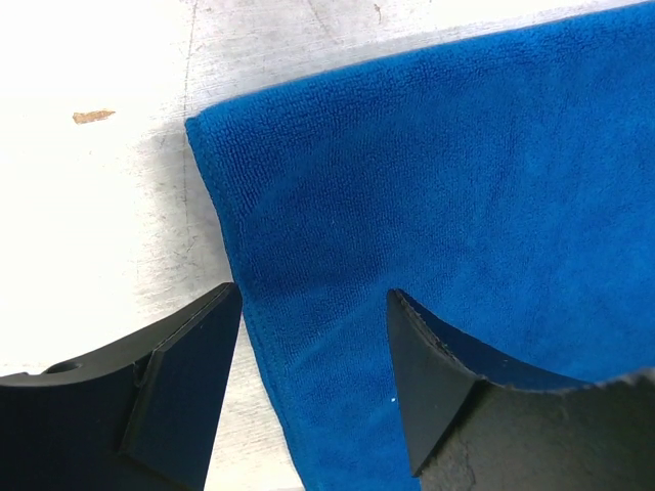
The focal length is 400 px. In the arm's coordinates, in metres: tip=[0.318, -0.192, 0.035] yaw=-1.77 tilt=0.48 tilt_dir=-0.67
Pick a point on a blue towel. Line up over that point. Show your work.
Blue towel: at (474, 174)
Spot straight below the gripper: (305, 277)
Gap right in the image ≈ 0.068 m
Gap up in the image ≈ 0.038 m
Image right, in the arm's axes = (cos(yaw), sin(yaw)) = (cos(-1.77), sin(-1.77)) = (-0.198, -0.980)
Image up, in the arm's axes = (-sin(yaw), cos(yaw)) = (0.980, -0.198)
Move = gap right × image right + gap up × image up = 0.068 × (-0.198, -0.980) + 0.038 × (0.980, -0.198) = (0.024, -0.074) m
Goal = tip + move = (0.318, -0.192) + (0.024, -0.074) = (0.342, -0.266) m
Length of the move = √(0.024² + (-0.074)²) = 0.078 m
Lined up already (within 0.02 m)? 0.078 ≥ 0.02, so no
